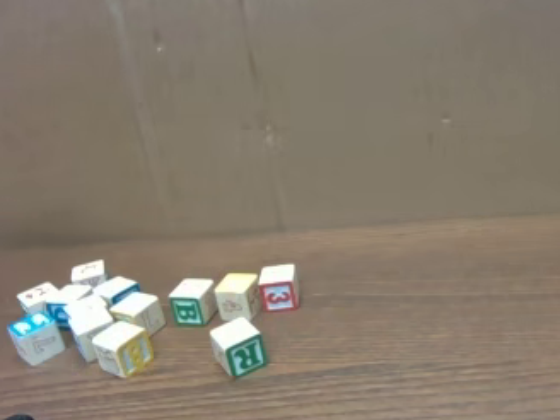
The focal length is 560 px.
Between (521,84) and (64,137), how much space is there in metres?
0.510

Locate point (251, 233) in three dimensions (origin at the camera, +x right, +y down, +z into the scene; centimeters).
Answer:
(-3.1, 2.8, 66.3)

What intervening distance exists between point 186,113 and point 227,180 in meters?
0.085

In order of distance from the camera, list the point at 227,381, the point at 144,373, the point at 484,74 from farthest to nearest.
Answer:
the point at 484,74 → the point at 144,373 → the point at 227,381

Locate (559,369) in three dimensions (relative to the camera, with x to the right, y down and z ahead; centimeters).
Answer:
(18.9, 10.8, 35.1)

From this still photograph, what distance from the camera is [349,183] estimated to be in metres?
0.610

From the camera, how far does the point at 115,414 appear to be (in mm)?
398

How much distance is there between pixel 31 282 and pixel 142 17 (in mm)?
311

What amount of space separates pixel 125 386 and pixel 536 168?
0.442 meters

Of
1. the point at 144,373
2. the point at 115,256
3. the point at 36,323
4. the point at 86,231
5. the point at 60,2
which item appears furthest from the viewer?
the point at 86,231

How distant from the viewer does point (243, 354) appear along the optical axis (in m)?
0.408

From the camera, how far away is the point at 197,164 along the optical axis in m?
0.648

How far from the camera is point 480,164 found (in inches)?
22.33

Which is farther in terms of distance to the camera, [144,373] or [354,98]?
[354,98]

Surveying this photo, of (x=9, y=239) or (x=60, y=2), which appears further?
(x=9, y=239)

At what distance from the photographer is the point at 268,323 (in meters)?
0.472

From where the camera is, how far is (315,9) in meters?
0.554

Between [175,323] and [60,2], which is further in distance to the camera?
[60,2]

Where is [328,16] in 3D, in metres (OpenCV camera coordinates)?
(0.049, -0.190, 0.553)

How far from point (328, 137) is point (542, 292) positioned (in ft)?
0.891

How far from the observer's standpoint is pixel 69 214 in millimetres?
719

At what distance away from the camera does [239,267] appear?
582 mm

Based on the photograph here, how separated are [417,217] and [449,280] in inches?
5.25
